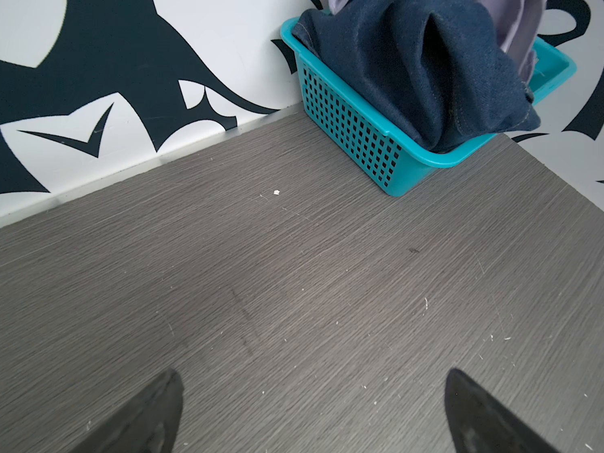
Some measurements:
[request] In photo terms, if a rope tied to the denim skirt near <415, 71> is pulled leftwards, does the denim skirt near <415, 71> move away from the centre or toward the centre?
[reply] toward the centre
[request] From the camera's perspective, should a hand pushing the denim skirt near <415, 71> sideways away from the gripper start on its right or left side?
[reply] left
